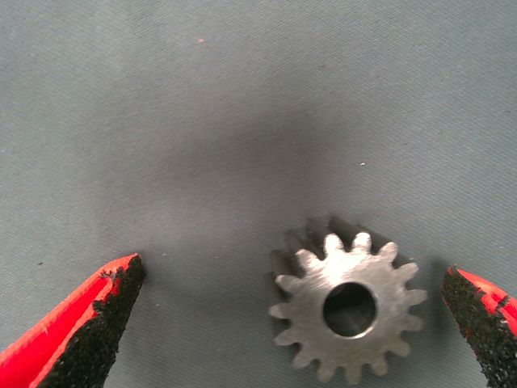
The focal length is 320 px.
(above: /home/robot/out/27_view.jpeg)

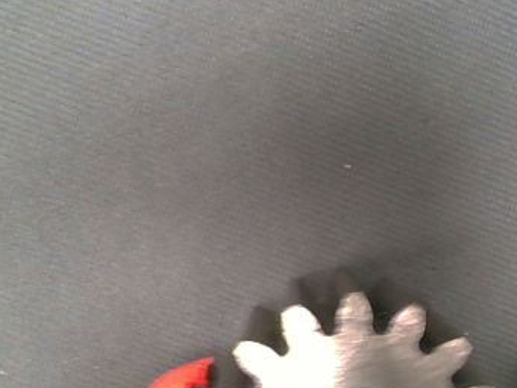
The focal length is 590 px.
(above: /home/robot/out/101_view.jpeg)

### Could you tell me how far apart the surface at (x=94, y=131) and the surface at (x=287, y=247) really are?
roughly 4 centimeters

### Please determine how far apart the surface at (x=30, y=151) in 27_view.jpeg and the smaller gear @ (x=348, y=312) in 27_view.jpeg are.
roughly 10 centimeters

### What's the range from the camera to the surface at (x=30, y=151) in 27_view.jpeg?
roughly 9 centimeters

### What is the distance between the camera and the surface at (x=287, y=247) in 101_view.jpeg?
roughly 10 centimeters

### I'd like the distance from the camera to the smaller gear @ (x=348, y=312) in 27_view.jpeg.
roughly 9 centimeters

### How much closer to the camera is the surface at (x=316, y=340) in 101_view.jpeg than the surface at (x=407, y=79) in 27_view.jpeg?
2 centimeters

